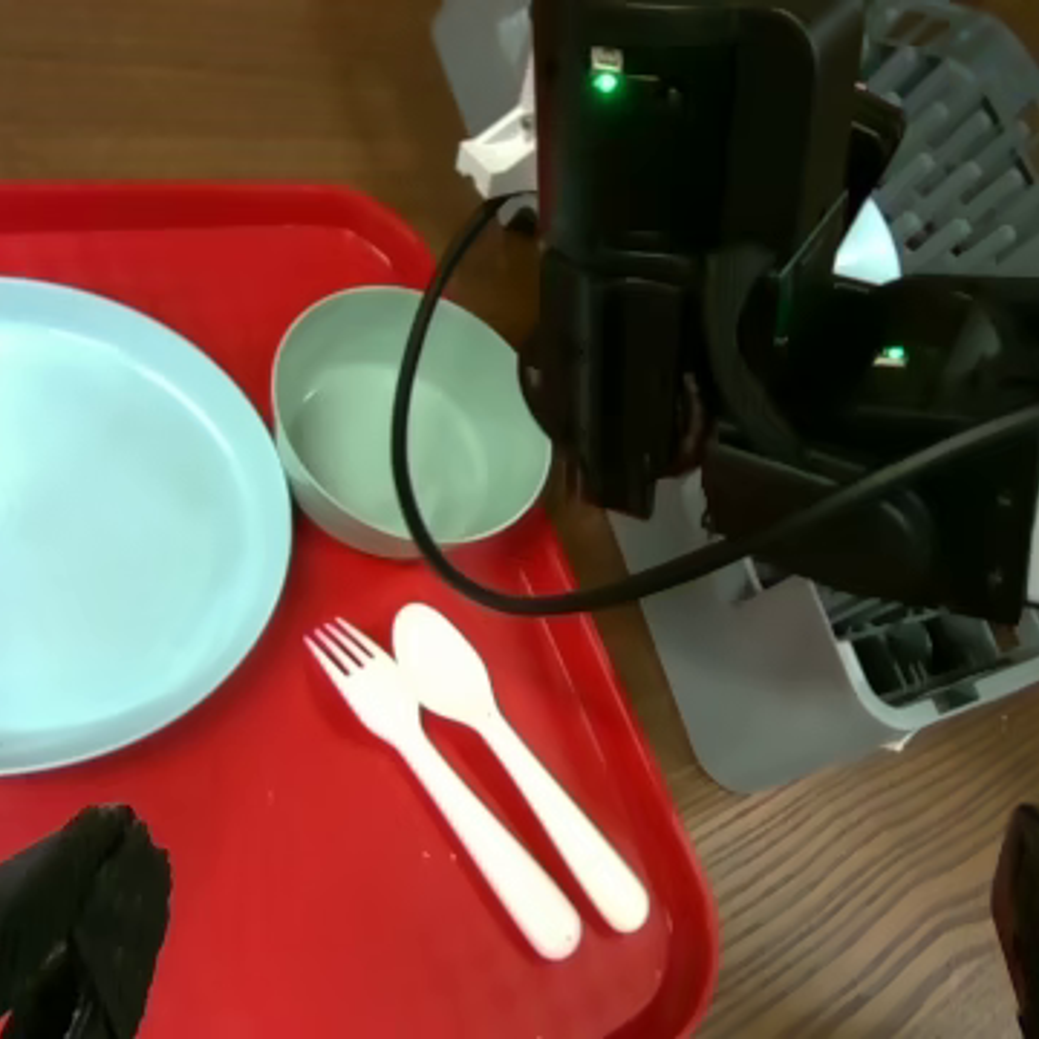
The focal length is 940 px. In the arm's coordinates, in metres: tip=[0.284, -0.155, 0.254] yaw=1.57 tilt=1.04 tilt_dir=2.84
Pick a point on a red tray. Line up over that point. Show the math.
Red tray: pixel (339, 927)
Spot straight below the gripper: (199, 973)
Error right in the image: about 0.044 m
Error up in the image: about 0.017 m
Image right, in the arm's axes = (cos(yaw), sin(yaw)) = (cos(1.57), sin(1.57)) = (0.001, 1.000)
Image up, in the arm's axes = (-sin(yaw), cos(yaw)) = (-1.000, 0.001)
Move = error right * image right + error up * image up = 0.044 * (0.001, 1.000) + 0.017 * (-1.000, 0.001) = (-0.017, 0.044) m
New position = tip + move = (0.284, -0.155) + (-0.017, 0.044) = (0.267, -0.111) m
Length of the move = sqrt((-0.017)^2 + 0.044^2) = 0.047 m
Lined up before moving (within 0.02 m)? 0.047 >= 0.02, so no
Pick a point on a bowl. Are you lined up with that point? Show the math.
Bowl: pixel (480, 451)
Spot straight below the gripper: (199, 973)
Error right in the image: about 0.081 m
Error up in the image: about 0.223 m
Image right, in the arm's axes = (cos(yaw), sin(yaw)) = (cos(1.57), sin(1.57)) = (0.001, 1.000)
Image up, in the arm's axes = (-sin(yaw), cos(yaw)) = (-1.000, 0.001)
Move = error right * image right + error up * image up = 0.081 * (0.001, 1.000) + 0.223 * (-1.000, 0.001) = (-0.223, 0.081) m
New position = tip + move = (0.284, -0.155) + (-0.223, 0.081) = (0.061, -0.074) m
Length of the move = sqrt((-0.223)^2 + 0.081^2) = 0.237 m
Lined up (within 0.02 m)? 0.237 >= 0.02, so no
